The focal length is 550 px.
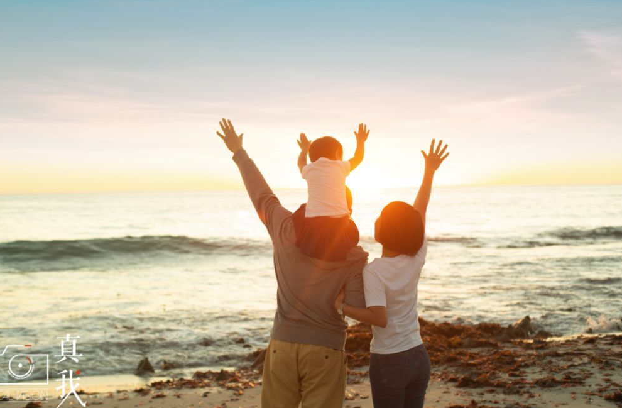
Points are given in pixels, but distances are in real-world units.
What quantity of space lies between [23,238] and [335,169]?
35.5m

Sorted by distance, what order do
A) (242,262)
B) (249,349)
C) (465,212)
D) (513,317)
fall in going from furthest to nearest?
(465,212)
(242,262)
(513,317)
(249,349)

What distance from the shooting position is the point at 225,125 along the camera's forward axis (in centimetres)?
352

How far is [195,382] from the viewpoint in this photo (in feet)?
24.9

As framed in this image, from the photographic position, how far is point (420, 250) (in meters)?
3.19

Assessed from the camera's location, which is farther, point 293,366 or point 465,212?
point 465,212

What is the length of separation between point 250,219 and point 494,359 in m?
53.8

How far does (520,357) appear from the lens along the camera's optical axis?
7742 millimetres

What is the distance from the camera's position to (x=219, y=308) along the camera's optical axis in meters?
13.4

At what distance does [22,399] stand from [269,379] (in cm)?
542

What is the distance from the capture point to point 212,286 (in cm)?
1767

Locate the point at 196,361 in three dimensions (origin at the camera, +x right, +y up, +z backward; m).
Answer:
(-1.94, -2.67, -9.39)

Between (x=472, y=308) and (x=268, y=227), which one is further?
(x=472, y=308)

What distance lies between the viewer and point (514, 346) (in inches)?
351

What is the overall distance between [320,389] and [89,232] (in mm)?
39536

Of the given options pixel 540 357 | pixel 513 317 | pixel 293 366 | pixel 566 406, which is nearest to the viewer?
pixel 293 366

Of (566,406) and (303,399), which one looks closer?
(303,399)

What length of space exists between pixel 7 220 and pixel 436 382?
5457 cm

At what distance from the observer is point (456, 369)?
23.9ft

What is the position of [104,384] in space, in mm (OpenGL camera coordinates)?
(-3021, -2639, -8104)

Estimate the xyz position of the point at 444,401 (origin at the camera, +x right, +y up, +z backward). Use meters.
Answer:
(1.43, -2.11, -5.94)

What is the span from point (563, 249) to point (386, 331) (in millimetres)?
27848

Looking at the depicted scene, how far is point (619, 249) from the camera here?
27.1 metres
